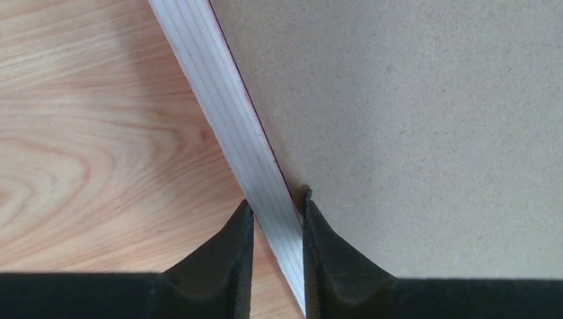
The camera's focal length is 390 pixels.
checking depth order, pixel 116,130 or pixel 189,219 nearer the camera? pixel 116,130
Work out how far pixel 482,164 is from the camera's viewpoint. 6.3 in
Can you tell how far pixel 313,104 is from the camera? 5.4 in
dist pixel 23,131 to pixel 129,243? 2.3 in
